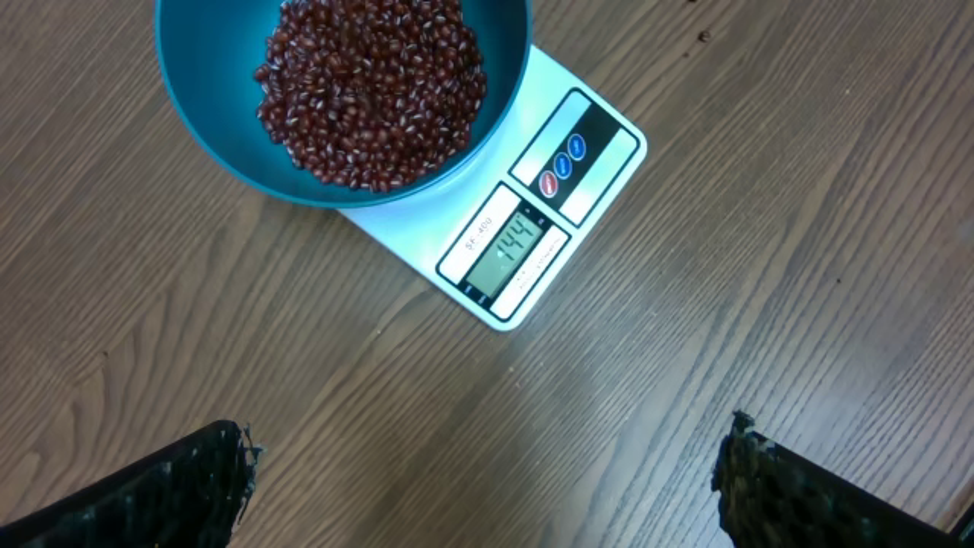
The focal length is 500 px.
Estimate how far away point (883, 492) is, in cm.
31.5
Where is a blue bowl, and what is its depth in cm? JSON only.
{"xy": [210, 31], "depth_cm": 24.5}
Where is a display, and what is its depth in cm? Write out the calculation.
Pixel: (498, 264)
Endpoints: (478, 290), (530, 221)
Size in pixels = sqrt((530 - 478)^2 + (290 - 221)^2) = 86 px
True size ≈ 5.3 cm
Depth = focal length * true size / size in pixels = 500 * 5.3 / 86 = 30.8 cm
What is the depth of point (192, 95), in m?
0.227
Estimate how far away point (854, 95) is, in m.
0.324
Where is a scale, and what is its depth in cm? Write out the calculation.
Pixel: (489, 233)
Endpoints: (425, 275), (577, 77)
Size in pixels = sqrt((577 - 425)^2 + (275 - 77)^2) = 250 px
True size ≈ 15.2 cm
Depth = focal length * true size / size in pixels = 500 * 15.2 / 250 = 30.4 cm
